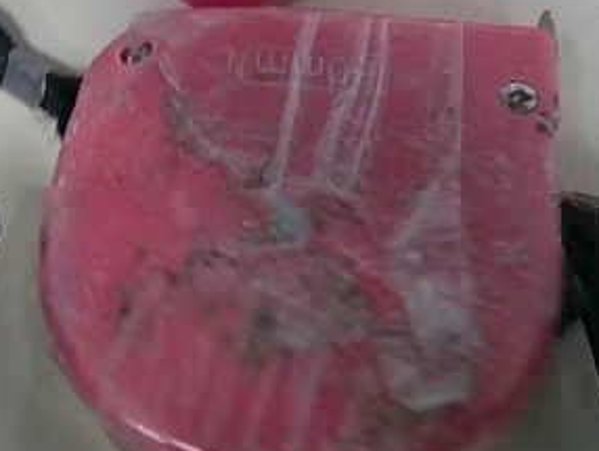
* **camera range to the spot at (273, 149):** 0.091 m
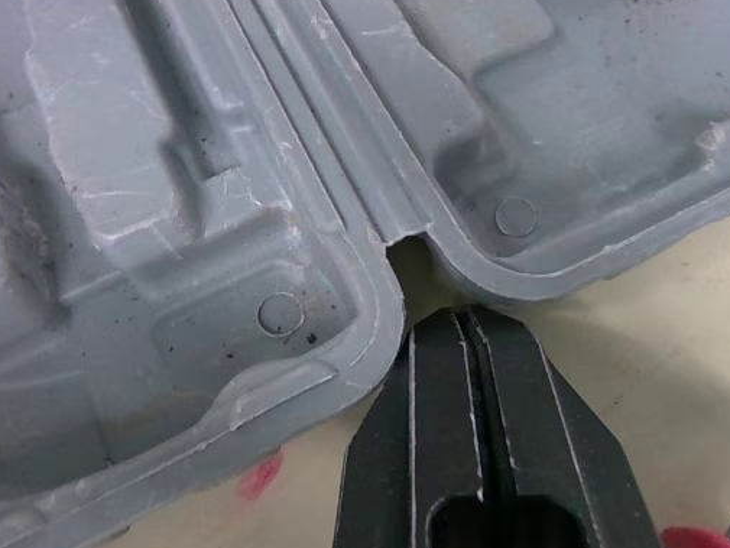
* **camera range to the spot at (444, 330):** 0.086 m
